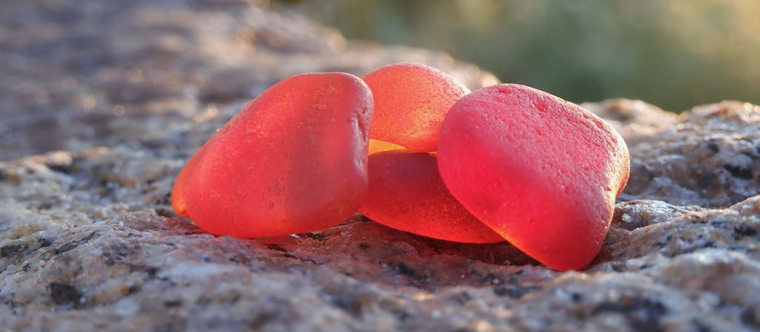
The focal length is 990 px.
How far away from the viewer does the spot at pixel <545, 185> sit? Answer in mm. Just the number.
92

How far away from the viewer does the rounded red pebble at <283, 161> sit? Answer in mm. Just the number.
96

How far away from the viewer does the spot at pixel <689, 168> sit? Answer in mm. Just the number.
120

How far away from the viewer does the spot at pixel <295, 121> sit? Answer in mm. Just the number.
98

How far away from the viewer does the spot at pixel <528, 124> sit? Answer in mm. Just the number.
96

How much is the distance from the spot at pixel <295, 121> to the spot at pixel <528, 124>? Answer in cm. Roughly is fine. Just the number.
2

